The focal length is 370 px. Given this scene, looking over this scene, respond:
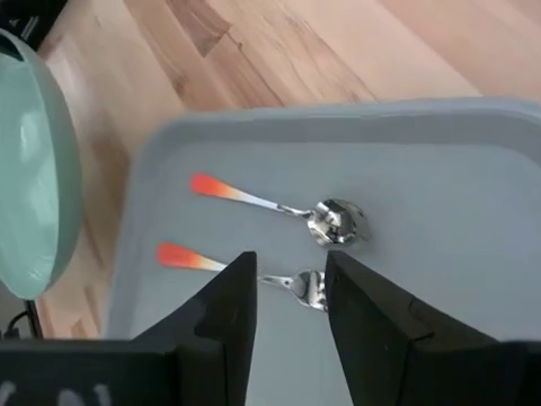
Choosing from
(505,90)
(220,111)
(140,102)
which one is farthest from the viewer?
(140,102)

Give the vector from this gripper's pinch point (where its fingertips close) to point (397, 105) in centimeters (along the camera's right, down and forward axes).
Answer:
(7.2, -8.0, 11.9)

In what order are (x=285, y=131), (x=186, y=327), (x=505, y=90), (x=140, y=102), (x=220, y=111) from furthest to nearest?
(x=140, y=102)
(x=220, y=111)
(x=285, y=131)
(x=505, y=90)
(x=186, y=327)

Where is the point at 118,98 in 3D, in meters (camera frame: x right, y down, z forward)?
(-0.176, -0.121, 0.416)

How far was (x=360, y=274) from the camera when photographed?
0.09 m

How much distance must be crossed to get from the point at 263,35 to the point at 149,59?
0.15m

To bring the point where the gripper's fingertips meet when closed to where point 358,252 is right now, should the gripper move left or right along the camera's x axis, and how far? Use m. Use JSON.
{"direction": "right", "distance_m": 0.053}

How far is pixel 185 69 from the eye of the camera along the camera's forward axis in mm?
366

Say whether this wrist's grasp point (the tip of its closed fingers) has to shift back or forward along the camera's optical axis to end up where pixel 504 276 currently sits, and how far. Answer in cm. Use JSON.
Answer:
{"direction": "forward", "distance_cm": 9.6}

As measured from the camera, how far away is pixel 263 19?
323 millimetres

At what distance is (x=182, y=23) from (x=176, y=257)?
0.24 m

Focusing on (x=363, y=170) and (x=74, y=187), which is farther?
(x=74, y=187)

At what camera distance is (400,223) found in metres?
0.24

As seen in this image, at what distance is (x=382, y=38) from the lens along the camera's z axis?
0.866 ft

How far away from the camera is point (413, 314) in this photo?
0.222ft

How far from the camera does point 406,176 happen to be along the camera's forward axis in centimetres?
24.0

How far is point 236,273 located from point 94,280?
365 millimetres

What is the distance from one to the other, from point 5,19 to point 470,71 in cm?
38.6

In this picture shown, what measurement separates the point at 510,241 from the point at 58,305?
45.6 centimetres

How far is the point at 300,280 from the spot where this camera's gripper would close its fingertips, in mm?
163

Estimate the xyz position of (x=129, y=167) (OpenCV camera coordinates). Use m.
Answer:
(-0.154, -0.038, 0.389)

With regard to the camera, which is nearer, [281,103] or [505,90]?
[505,90]

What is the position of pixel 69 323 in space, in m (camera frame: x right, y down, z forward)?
(-0.232, 0.138, 0.406)

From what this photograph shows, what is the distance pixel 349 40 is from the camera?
27.7 cm

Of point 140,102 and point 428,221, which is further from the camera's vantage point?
point 140,102

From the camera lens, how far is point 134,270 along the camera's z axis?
351mm

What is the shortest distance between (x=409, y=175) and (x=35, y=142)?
0.35m
